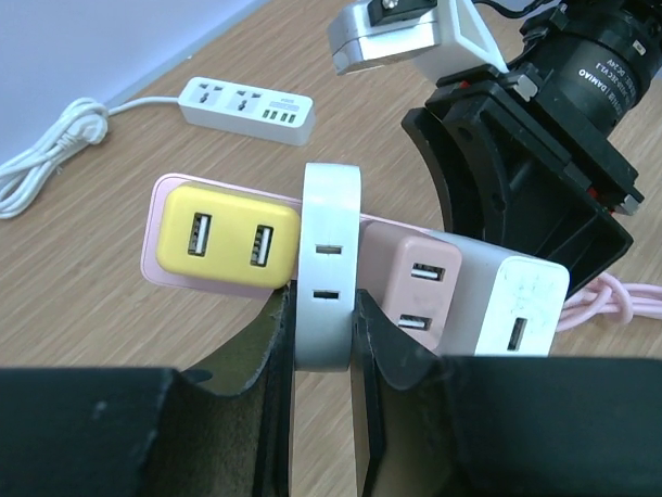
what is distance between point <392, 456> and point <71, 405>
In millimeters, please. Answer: approx. 45 millimeters
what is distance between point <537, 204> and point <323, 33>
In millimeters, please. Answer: approx. 500 millimeters
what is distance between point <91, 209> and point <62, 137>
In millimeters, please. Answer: approx. 89 millimeters
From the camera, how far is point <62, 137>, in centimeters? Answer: approx. 47 centimeters
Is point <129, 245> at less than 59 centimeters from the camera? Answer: yep
